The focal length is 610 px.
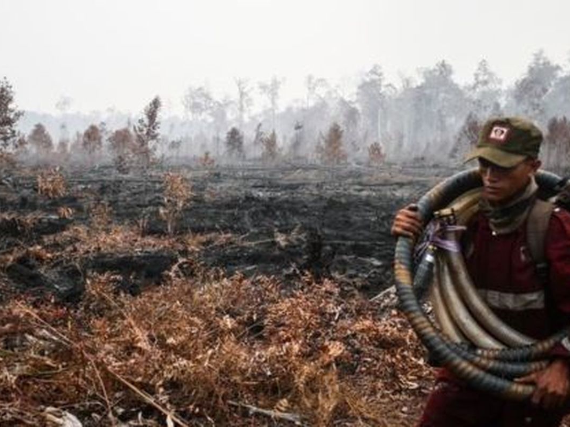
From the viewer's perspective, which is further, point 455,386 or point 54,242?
point 54,242

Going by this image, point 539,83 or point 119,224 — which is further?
point 539,83

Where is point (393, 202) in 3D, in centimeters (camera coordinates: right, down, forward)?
(307, -32, 1706)

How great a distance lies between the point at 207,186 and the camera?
2152cm

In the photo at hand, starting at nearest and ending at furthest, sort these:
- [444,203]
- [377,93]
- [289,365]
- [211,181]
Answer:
1. [444,203]
2. [289,365]
3. [211,181]
4. [377,93]

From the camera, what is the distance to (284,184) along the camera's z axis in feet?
74.9

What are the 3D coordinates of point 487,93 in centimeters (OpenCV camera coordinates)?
(2639, -1570, 7882)

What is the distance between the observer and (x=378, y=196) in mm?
18795

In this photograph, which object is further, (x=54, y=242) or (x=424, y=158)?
(x=424, y=158)

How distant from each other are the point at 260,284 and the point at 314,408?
3.94 m

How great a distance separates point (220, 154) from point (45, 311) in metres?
60.4

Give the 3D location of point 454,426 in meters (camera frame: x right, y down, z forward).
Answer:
(0.72, 0.90, 2.56)

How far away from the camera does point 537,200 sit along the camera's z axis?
2.43 metres

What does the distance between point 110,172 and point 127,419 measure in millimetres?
25946

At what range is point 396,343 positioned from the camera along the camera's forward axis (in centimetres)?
589

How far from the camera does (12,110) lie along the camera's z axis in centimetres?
2063

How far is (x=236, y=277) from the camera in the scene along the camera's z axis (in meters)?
7.79

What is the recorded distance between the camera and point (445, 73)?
71965 millimetres

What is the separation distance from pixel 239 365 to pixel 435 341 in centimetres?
230

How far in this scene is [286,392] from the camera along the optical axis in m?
4.59

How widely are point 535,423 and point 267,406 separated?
2296 mm

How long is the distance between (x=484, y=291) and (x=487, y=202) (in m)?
0.38

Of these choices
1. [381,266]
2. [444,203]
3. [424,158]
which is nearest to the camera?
[444,203]
